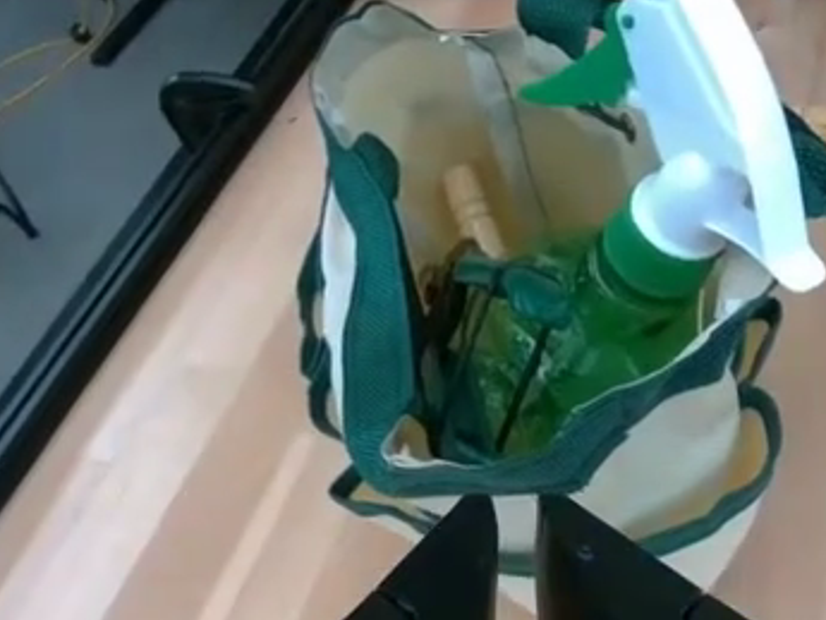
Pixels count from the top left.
Prompt: Dragging the mouse pointer from the wooden tool handle at (468, 202) to the green spray bottle at (626, 278) in this image, which way would it move, left or right?
Response: Right.

Prompt: Sorting the green spray bottle at (626, 278) and the wooden tool handle at (468, 202) by pixel x in ascending order, which comes first, the wooden tool handle at (468, 202) or the green spray bottle at (626, 278)?
Response: The wooden tool handle.

